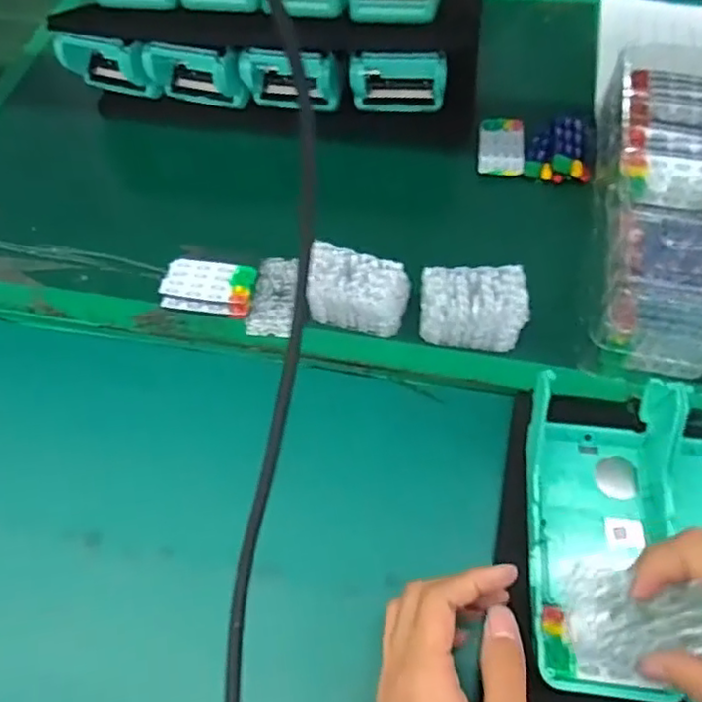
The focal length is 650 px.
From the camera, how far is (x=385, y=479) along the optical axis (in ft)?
1.529

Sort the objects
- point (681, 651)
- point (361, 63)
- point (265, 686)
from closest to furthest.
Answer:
point (681, 651), point (265, 686), point (361, 63)

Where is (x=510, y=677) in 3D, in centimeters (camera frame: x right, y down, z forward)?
(7.4, 15.2, 30.4)

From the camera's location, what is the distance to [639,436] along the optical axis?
0.411 meters

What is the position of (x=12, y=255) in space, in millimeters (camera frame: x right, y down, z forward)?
(-268, -75, 516)

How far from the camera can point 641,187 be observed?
0.466 metres

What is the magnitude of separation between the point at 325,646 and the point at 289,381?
0.877 feet

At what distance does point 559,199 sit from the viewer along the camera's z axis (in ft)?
1.789

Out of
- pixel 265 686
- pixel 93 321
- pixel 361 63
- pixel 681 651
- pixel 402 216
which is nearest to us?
pixel 681 651

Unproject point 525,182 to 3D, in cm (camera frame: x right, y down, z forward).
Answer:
(14.9, -14.4, 55.7)

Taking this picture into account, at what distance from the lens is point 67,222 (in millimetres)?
547

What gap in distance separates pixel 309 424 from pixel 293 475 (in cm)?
3.8

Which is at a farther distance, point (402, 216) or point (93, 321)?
point (402, 216)

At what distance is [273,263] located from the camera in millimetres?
497

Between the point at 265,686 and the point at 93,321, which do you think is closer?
the point at 265,686

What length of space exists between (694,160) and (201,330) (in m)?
0.371

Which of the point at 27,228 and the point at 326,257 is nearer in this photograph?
the point at 326,257

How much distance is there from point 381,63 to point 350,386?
0.270 metres

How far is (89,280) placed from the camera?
503 millimetres

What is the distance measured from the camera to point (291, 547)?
45.4cm

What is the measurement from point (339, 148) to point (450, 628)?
0.452 m

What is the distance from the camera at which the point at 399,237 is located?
65.2 cm

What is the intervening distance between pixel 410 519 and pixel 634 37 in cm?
53.2
